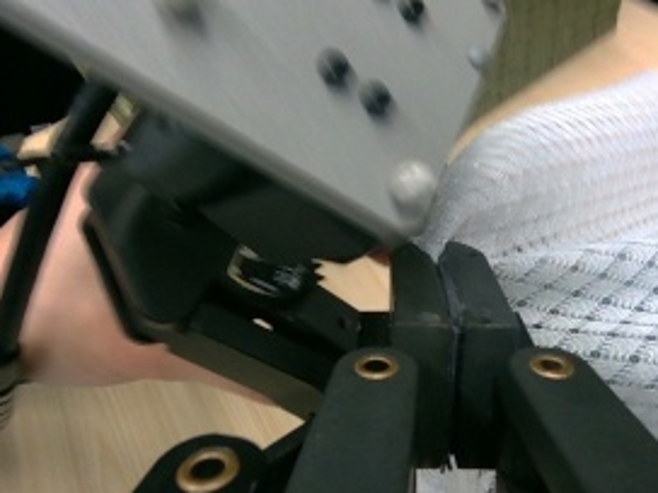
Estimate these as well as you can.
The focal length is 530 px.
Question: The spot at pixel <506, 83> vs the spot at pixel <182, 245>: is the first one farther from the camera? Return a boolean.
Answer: True

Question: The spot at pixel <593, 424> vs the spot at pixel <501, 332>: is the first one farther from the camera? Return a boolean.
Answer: False

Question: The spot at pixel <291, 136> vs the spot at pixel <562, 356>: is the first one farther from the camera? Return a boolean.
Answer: False

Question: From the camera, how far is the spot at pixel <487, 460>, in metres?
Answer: Approximately 0.10 meters.

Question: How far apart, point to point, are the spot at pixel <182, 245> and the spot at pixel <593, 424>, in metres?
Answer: Approximately 0.07 meters.

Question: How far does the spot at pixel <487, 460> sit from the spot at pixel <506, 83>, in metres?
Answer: Approximately 0.33 meters.

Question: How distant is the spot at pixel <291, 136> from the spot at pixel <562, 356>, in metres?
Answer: Approximately 0.06 meters.

